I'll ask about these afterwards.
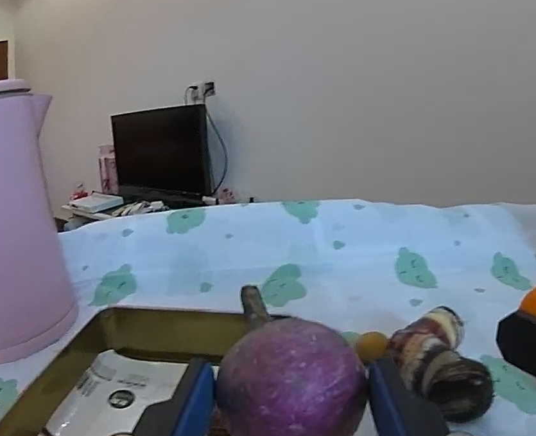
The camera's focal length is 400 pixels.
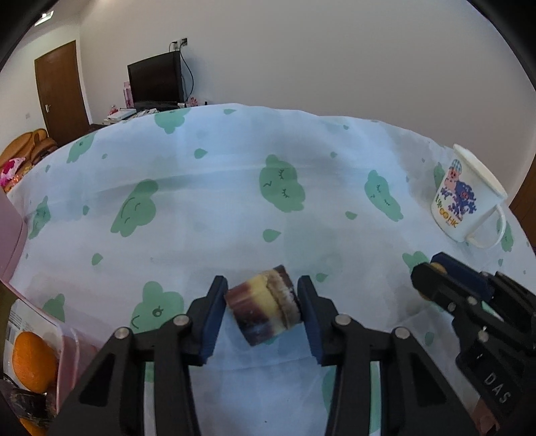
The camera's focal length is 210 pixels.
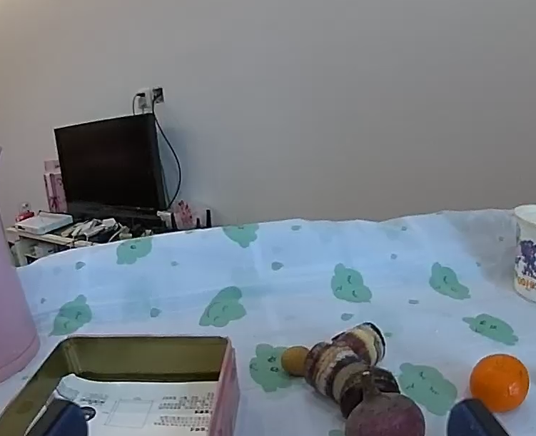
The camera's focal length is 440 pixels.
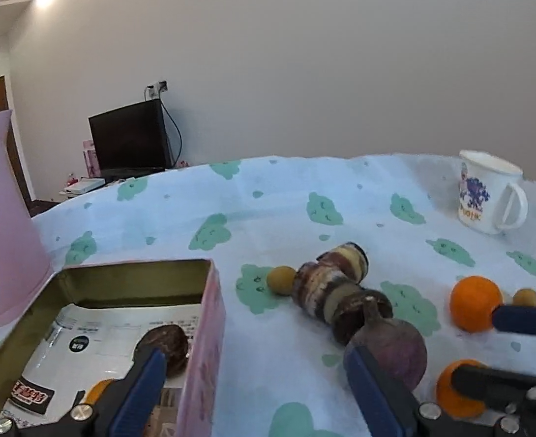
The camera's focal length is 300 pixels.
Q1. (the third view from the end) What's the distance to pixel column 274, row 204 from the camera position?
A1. Looks like 184mm.

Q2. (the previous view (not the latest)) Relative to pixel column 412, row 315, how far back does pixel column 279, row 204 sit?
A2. 1295mm more distance.

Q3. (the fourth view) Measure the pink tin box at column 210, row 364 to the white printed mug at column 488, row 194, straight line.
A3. Roughly 380mm.

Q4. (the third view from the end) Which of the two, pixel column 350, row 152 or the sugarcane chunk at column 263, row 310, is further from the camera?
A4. That's pixel column 350, row 152.

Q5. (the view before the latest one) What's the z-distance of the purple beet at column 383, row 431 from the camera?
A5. Its depth is about 222mm.

